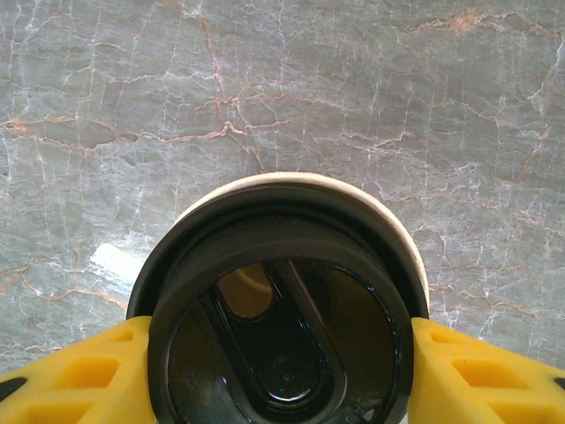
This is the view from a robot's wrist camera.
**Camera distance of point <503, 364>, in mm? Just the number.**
70

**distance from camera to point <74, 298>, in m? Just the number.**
0.217

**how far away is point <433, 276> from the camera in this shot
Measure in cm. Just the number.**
22.2

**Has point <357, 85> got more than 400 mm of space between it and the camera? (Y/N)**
N

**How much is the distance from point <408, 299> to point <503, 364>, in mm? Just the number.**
34

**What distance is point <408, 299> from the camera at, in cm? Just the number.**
10.3

